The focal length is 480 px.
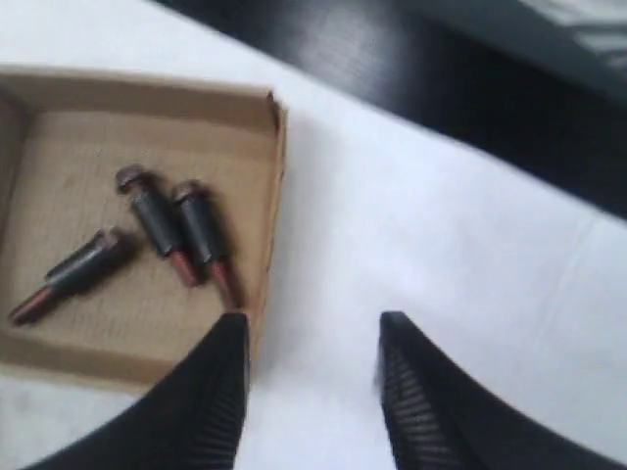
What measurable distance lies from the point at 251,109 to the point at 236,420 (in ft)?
0.63

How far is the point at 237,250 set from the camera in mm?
265

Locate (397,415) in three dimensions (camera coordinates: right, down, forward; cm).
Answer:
(1.7, 4.2, 10.1)

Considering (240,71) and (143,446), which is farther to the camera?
(240,71)

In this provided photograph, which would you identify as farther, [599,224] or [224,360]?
[599,224]

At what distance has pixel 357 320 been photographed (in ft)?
0.85

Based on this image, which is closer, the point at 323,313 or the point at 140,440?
the point at 140,440

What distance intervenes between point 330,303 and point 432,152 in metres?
0.11

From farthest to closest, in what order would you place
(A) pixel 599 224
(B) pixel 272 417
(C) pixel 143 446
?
(A) pixel 599 224 → (B) pixel 272 417 → (C) pixel 143 446

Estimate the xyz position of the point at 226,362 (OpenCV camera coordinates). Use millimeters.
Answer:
(-17, 28, 91)

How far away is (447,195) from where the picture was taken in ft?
0.91

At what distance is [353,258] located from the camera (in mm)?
267

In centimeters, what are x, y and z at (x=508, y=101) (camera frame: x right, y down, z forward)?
(11.8, -6.8, 29.4)

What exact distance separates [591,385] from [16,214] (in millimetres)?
323

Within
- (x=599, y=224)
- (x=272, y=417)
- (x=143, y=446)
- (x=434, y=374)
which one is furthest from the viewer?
(x=599, y=224)

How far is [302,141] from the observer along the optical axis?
0.935 ft

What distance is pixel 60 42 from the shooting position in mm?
299

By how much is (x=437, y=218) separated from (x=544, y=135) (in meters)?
0.09

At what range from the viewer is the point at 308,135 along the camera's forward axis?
0.938 ft

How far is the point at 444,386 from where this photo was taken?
82 millimetres

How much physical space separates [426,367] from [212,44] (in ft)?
0.87

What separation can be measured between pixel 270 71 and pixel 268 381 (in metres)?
0.18

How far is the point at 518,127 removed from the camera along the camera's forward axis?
0.29 metres
